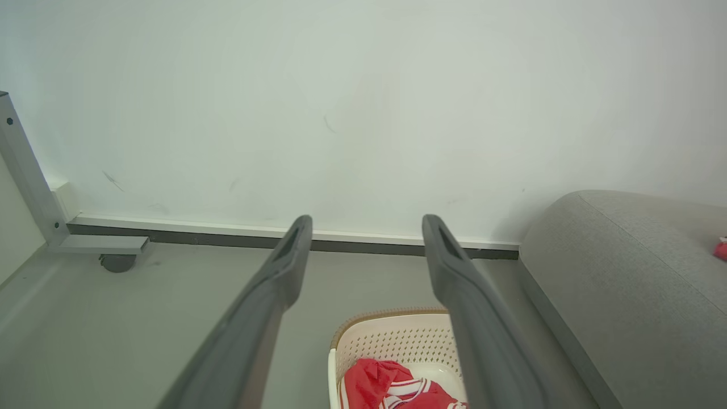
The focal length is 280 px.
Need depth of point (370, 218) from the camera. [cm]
74.2 cm, roughly.
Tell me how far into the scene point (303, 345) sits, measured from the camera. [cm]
Around 55.0 cm.
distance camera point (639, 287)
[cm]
Depth: 45.2 cm.
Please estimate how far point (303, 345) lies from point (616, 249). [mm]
Estimated: 631 mm.
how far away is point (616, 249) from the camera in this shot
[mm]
Depth: 506 mm.
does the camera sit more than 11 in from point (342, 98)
yes
